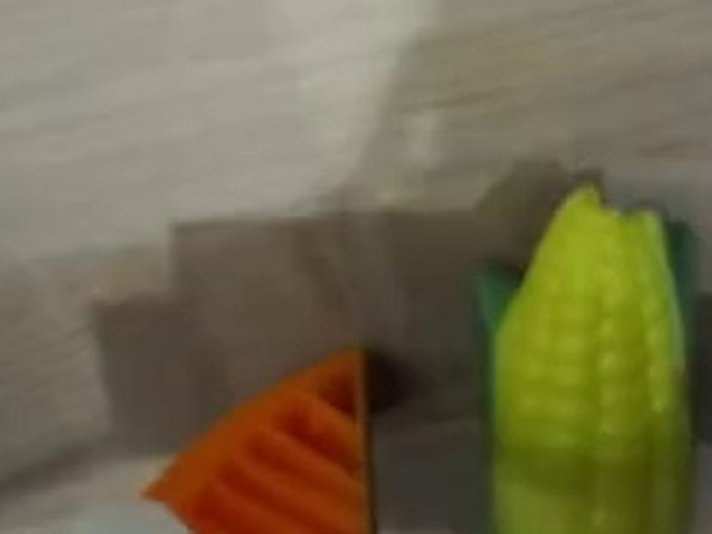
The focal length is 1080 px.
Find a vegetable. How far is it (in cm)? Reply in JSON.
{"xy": [591, 434], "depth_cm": 18.3}
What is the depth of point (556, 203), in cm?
17.7
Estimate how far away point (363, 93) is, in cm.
16.7
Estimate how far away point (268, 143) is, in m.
0.170
